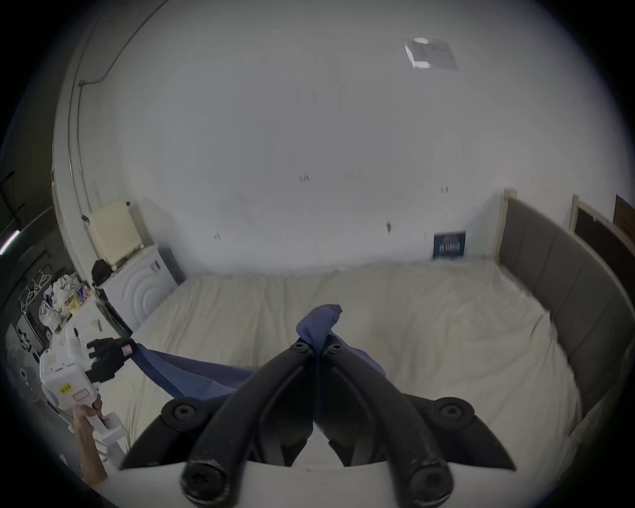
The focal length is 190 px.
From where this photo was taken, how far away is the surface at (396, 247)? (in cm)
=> About 85.0 cm
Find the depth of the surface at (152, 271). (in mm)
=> About 1039 mm
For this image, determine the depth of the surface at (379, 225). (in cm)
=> About 81.6 cm
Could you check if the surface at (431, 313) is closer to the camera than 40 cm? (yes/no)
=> No
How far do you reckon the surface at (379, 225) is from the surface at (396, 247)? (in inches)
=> About 5.6 in
